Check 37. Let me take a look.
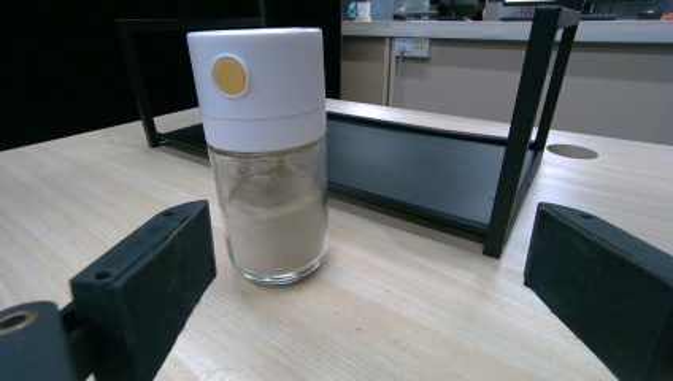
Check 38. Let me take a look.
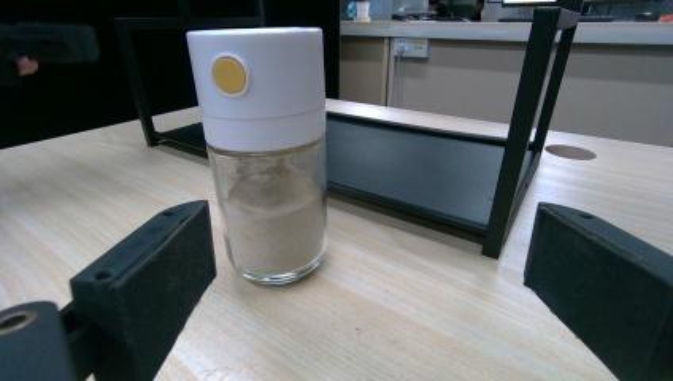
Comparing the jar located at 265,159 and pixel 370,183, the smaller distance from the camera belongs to the jar located at 265,159.
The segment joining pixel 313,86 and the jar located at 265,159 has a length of 1.6 in.
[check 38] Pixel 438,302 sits 7.3 in from the camera.
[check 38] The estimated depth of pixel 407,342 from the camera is 6.4 in.
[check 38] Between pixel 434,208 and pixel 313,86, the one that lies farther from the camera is pixel 434,208.
